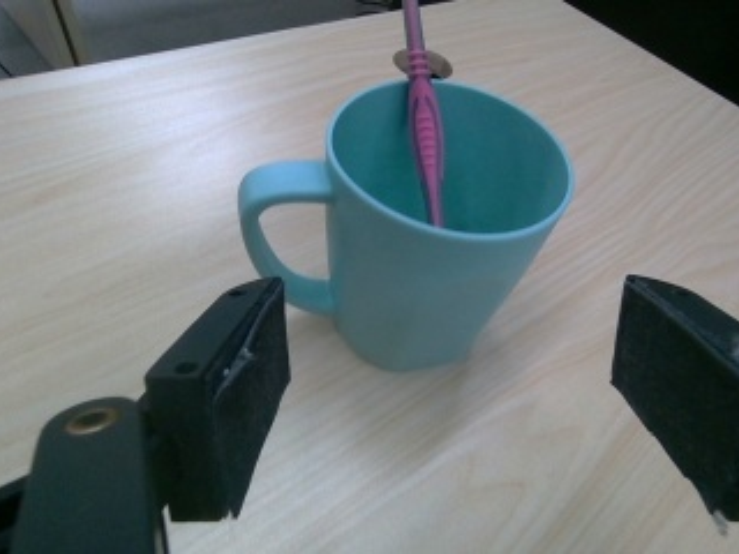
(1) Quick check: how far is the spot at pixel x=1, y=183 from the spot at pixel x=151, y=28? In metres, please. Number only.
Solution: 1.666
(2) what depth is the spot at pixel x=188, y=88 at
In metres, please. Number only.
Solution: 0.343
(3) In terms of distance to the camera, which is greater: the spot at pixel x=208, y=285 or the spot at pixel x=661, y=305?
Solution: spot at pixel x=208, y=285
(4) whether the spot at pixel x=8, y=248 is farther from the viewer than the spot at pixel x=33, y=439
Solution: yep
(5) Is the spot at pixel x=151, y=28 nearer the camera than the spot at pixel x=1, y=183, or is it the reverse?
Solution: spot at pixel x=1, y=183
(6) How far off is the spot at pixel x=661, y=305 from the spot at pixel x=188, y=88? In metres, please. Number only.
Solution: 0.338
